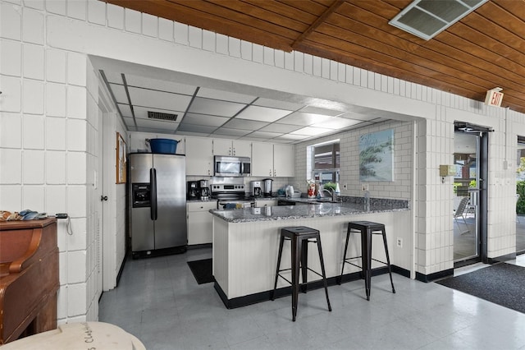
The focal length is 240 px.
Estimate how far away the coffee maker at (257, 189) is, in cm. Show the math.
Edge pixels: (256, 180), (256, 197)
Real size ≈ 38.7 cm
Size in pixels = 197 - 180 = 17 px
Distance from the camera = focal length × real size / size in pixels = 240 × 38.7 / 17 = 546.4 cm
